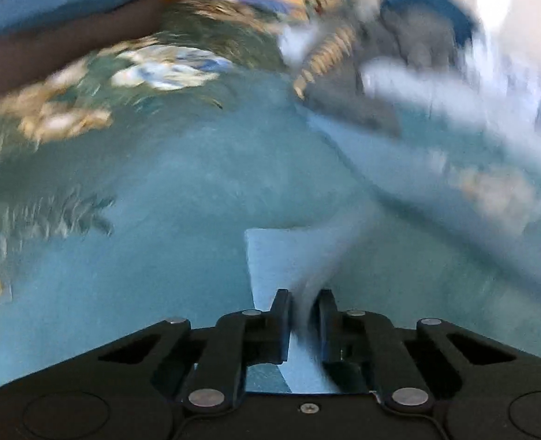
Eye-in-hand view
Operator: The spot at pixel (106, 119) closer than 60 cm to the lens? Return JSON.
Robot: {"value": true}
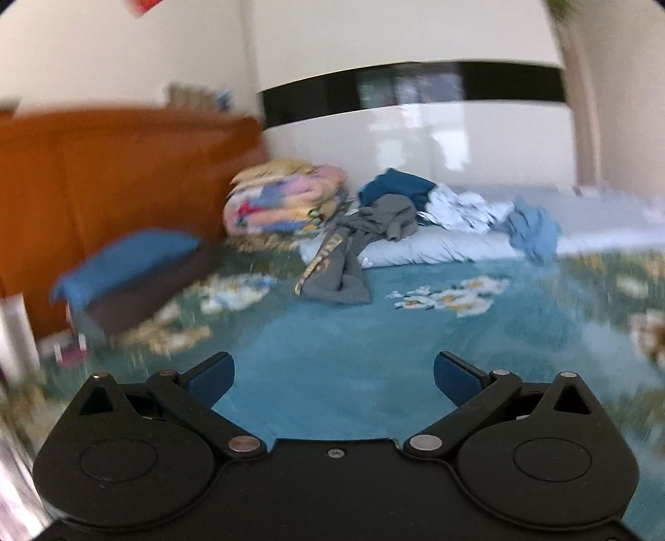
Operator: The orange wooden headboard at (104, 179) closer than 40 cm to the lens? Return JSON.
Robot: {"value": false}
